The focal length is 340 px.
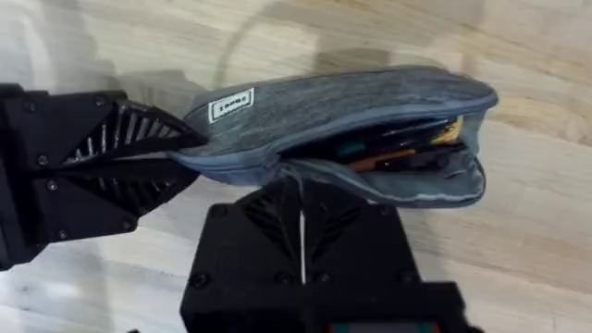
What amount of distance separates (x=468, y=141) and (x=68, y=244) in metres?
0.383

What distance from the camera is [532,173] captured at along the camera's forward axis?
30.0cm

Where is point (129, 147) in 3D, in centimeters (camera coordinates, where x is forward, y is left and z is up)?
(20.9, 10.5, 0.9)

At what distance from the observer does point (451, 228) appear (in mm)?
319

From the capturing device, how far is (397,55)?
0.900 ft

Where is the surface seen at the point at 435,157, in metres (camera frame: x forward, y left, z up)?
(0.254, -0.101, 0.003)

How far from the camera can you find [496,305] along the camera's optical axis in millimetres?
343

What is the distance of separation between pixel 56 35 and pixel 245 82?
0.524 feet

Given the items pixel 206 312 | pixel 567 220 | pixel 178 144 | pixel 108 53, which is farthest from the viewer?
pixel 567 220

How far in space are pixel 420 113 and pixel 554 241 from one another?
21.9cm

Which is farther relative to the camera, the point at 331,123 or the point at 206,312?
the point at 331,123

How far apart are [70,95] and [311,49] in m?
0.171

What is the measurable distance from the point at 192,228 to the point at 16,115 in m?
0.180

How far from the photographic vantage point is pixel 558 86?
10.89 inches

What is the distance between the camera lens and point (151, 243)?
0.336m

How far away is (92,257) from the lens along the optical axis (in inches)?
13.54

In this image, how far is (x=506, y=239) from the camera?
0.320 m

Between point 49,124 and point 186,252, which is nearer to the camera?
point 49,124

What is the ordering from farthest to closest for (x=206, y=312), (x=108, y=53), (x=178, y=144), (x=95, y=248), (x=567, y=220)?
(x=95, y=248) > (x=567, y=220) > (x=108, y=53) > (x=178, y=144) > (x=206, y=312)

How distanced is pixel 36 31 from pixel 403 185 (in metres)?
0.318

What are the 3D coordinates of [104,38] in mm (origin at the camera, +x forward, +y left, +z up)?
(279, 162, 102)

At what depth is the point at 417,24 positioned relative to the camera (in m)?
0.267

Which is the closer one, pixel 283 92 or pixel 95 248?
pixel 283 92
